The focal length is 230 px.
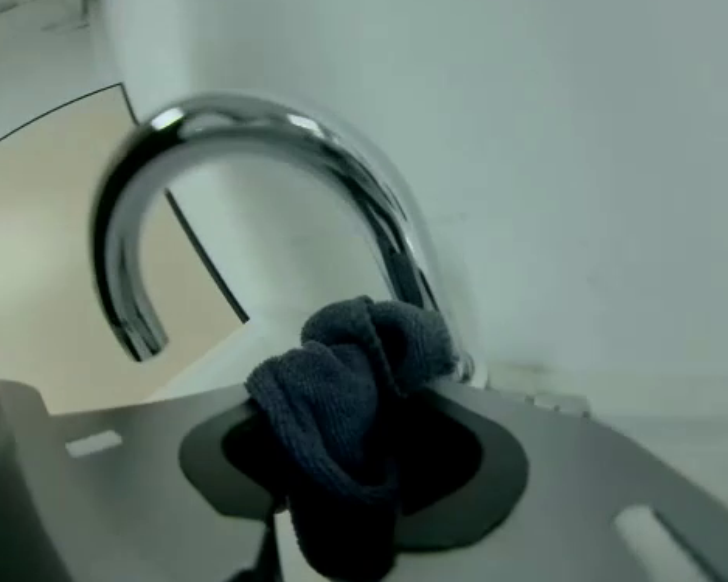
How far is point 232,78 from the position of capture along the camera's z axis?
166 mm

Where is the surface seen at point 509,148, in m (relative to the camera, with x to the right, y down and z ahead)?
(0.074, -0.069, 0.092)

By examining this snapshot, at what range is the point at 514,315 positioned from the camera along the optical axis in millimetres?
147

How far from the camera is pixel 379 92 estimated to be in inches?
4.37

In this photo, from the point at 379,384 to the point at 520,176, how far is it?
119 mm

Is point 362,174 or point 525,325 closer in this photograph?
point 362,174

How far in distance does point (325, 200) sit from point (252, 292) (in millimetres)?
422

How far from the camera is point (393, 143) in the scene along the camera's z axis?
12.9cm

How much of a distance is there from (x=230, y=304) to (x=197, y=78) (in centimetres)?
68.2

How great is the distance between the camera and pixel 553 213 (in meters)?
0.097

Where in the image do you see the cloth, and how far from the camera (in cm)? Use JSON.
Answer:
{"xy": [340, 401], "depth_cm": 7.8}

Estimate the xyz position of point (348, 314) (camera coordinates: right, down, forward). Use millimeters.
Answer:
(-6, 9, 92)

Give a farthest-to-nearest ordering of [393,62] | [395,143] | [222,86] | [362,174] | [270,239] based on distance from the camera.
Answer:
[270,239] → [222,86] → [395,143] → [393,62] → [362,174]

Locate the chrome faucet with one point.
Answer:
[249,121]

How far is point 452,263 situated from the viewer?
15.6 centimetres

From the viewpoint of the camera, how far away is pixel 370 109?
0.399 ft

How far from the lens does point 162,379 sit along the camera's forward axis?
586mm

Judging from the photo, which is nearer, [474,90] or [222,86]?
[474,90]

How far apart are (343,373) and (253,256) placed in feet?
1.270
